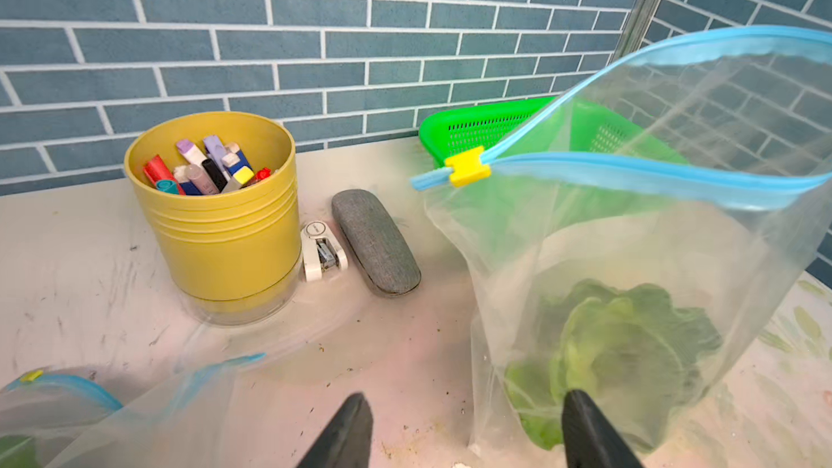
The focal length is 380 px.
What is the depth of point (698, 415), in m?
0.385
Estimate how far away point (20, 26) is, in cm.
35.5
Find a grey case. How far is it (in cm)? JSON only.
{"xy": [366, 224], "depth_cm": 43.9}
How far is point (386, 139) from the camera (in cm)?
66.5
